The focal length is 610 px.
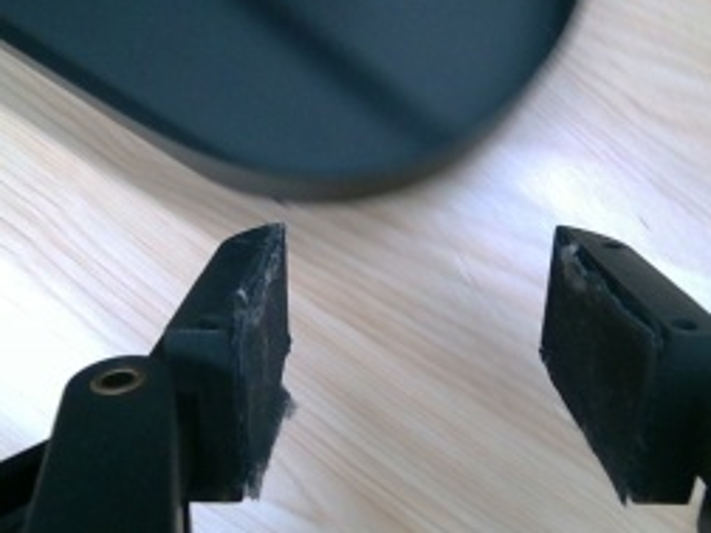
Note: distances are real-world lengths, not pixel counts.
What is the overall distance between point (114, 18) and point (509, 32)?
12.4 cm

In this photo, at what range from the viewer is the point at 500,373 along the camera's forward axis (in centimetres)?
17.7

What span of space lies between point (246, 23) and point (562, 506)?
0.172 m

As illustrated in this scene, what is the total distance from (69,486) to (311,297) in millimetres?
125

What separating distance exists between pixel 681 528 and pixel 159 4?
0.220 metres

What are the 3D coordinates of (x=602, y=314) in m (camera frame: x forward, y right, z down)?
(0.089, 0.036, 0.007)

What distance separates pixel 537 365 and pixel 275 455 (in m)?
0.080

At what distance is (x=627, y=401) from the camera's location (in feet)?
0.265

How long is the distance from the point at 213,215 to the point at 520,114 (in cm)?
9.9

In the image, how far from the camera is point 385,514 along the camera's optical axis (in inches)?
6.76

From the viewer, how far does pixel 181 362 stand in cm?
7.6

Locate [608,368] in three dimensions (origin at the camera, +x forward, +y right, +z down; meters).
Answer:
(0.086, 0.036, 0.014)

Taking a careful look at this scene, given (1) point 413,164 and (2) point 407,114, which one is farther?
(2) point 407,114

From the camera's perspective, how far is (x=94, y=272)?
0.597ft

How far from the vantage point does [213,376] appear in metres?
0.077

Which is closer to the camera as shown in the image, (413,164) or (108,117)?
(413,164)

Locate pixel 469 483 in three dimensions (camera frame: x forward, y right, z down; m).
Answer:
(0.173, 0.032, 0.061)

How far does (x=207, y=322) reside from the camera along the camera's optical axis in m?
0.077

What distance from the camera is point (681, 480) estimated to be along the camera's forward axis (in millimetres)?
79

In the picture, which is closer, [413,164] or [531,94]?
[413,164]

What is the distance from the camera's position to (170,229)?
0.184 meters
